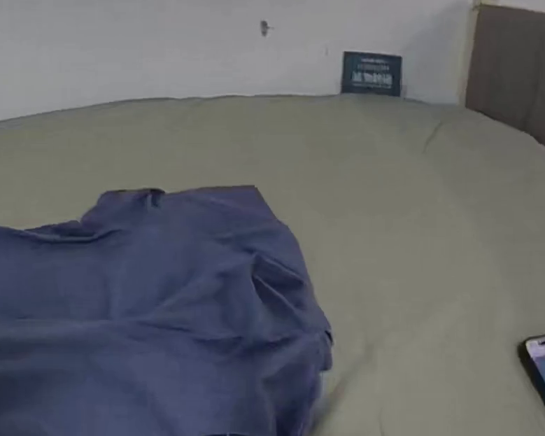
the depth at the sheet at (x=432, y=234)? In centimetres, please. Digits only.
44.7
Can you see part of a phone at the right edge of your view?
Yes, part of a phone is visible at the right edge.
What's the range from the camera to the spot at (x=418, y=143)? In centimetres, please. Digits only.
71.1
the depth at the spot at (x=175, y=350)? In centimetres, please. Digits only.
25.6
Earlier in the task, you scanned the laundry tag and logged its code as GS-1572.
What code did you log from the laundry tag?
The laundry tag code you logged was GS-1572.
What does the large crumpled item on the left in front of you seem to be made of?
Soft woven fabric
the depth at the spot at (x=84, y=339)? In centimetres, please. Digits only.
25.7
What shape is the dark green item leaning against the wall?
Roughly rectangular
